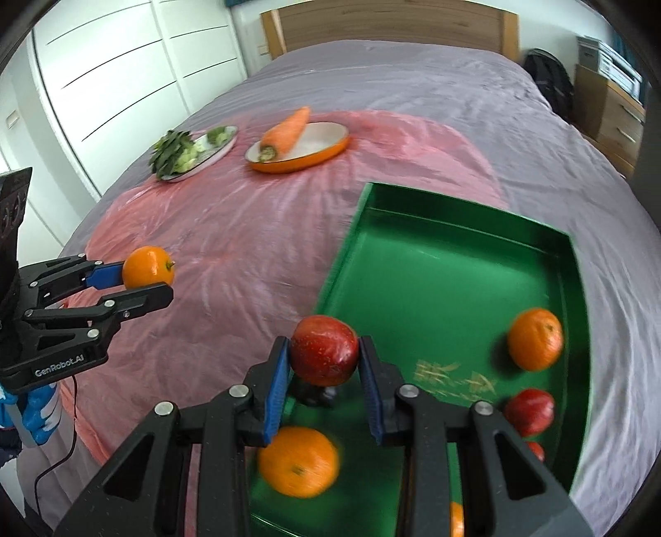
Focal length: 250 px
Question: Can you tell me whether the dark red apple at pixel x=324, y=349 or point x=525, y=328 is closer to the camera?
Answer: the dark red apple at pixel x=324, y=349

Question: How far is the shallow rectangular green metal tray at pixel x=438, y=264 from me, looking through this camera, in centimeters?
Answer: 19.8 cm

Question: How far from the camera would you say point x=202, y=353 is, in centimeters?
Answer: 18.4 cm

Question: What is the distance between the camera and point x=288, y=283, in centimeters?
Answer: 20.7 cm

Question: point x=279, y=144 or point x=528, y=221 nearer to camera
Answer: point x=528, y=221

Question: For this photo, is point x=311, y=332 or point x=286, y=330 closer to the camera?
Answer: point x=311, y=332

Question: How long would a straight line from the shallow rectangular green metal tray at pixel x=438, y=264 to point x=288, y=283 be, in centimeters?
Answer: 12.7 cm

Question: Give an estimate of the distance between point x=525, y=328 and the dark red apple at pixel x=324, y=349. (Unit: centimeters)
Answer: 13.6 cm

